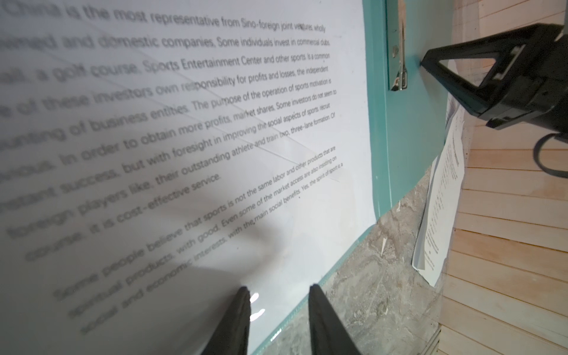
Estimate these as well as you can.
Looking through the wrist camera, the vertical separation between the gripper's forward line and the page @ (186, 151) is 7 cm up.
Measured against the claw, the page @ (186, 151) lies left.
Seen from the camera, the page @ (186, 151) lies at a depth of 7 cm.
